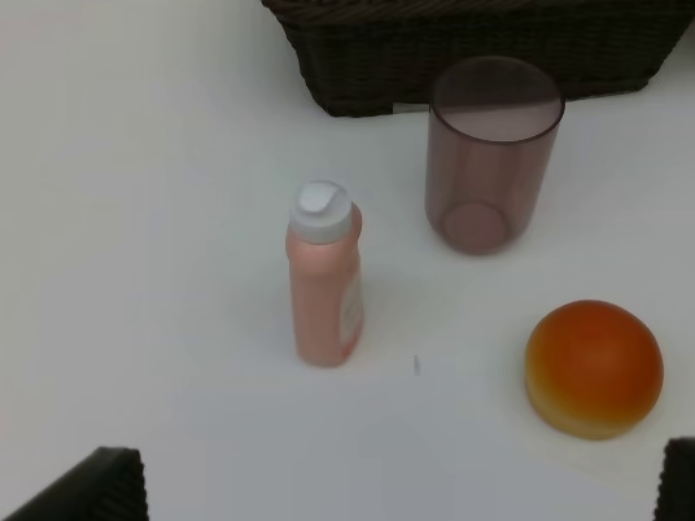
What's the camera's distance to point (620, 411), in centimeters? 36.5
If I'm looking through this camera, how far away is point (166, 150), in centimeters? 51.6
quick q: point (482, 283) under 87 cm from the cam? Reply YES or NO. YES
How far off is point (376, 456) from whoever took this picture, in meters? 0.387
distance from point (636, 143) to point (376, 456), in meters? 0.283
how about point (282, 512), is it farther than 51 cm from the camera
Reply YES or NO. NO
